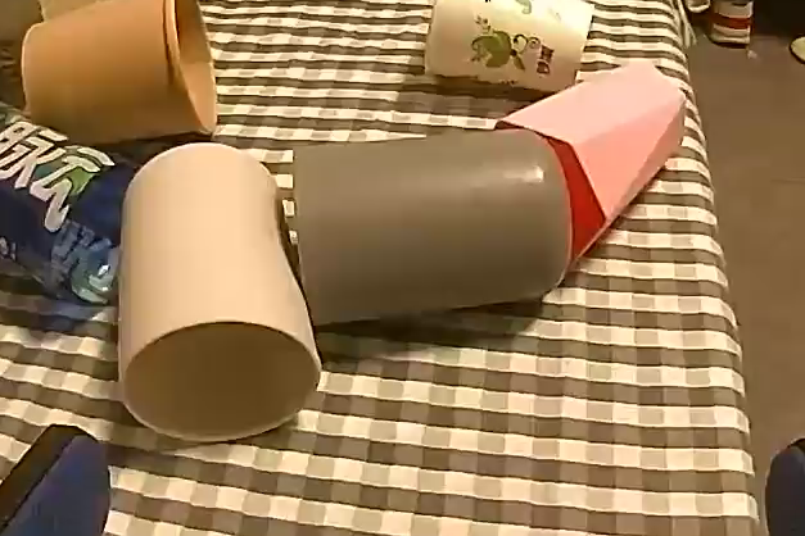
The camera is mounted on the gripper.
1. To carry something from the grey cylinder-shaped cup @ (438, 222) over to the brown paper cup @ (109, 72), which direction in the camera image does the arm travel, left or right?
Left
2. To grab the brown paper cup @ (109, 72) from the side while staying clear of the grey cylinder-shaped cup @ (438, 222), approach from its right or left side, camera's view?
Left
